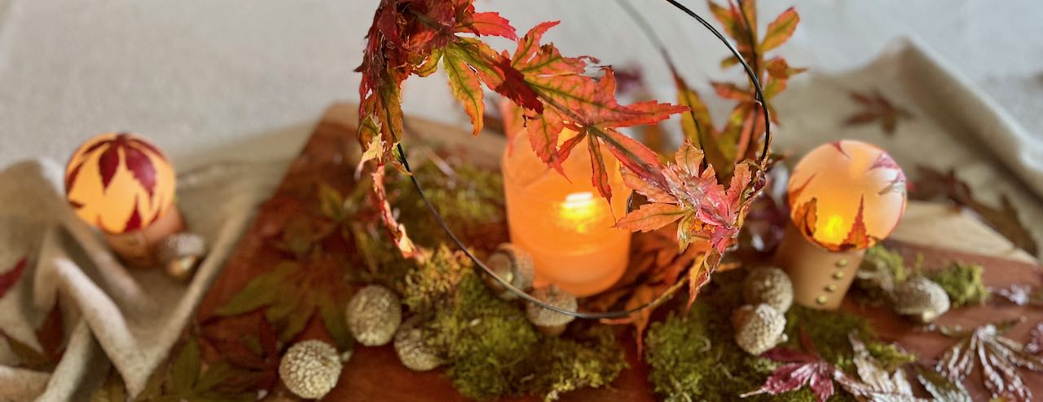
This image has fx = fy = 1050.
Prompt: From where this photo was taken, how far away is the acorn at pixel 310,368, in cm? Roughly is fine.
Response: It's about 59 cm away.

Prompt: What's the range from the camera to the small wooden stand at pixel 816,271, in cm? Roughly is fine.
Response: It's roughly 62 cm from the lens.

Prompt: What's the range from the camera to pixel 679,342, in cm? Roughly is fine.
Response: Around 61 cm.

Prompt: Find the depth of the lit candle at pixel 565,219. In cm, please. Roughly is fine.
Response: 60 cm.

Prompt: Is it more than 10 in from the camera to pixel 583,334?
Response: Yes.

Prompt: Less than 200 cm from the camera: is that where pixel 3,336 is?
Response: Yes.

